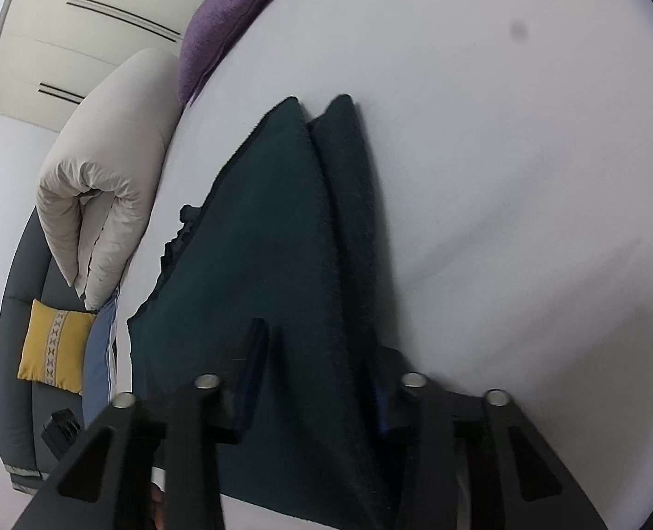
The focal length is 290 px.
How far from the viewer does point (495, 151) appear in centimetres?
8.8

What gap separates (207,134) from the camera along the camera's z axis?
1.240 ft

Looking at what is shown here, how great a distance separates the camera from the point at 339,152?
5.53 inches

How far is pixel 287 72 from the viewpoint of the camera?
23.3 cm

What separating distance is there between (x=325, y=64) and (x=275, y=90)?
74 mm

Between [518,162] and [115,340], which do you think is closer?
[518,162]

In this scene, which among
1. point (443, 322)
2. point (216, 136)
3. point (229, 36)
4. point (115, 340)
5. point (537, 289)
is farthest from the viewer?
point (115, 340)

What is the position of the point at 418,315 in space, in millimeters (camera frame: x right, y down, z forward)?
(33, 18, 99)

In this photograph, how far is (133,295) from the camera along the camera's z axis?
57.0 centimetres

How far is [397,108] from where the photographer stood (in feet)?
0.414

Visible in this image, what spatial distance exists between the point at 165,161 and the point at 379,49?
2.198 ft

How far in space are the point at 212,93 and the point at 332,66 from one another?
41.5 centimetres

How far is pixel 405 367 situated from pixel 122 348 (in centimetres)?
85.0

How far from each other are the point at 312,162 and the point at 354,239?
5.4 centimetres

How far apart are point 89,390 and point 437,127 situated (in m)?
1.250

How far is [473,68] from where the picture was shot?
0.096 meters

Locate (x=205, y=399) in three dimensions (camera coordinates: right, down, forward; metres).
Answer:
(-0.034, 0.039, 0.070)

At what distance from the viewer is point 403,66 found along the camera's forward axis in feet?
0.418

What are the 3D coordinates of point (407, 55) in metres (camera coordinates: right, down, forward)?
(0.049, -0.119, 0.127)

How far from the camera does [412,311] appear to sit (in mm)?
101

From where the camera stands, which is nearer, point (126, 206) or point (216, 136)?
point (216, 136)

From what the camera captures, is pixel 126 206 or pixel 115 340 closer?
pixel 126 206

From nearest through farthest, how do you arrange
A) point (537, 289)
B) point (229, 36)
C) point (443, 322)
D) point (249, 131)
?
point (537, 289) → point (443, 322) → point (249, 131) → point (229, 36)
